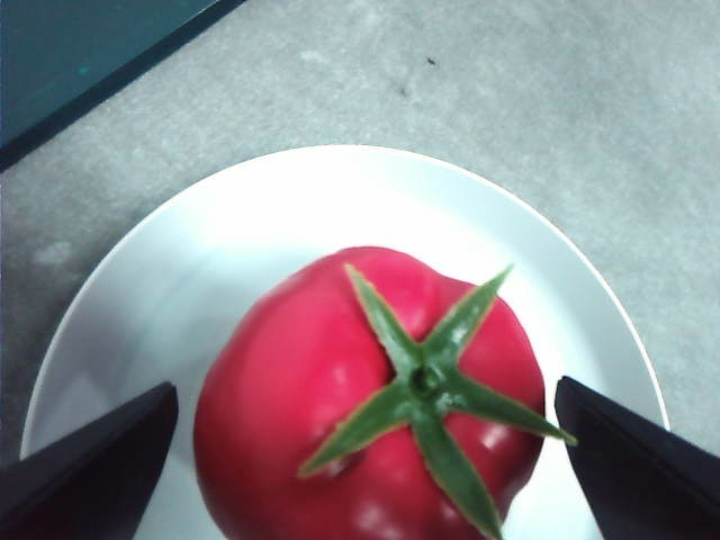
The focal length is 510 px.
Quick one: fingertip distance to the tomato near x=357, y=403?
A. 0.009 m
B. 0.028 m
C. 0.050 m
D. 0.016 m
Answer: B.
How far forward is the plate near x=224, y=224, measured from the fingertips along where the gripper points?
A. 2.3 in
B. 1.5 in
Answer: A.
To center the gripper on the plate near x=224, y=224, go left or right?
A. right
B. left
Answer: B.
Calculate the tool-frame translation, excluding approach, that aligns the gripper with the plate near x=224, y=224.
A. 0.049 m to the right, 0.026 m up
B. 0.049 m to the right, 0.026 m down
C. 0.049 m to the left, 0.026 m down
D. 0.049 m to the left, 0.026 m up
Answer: D.
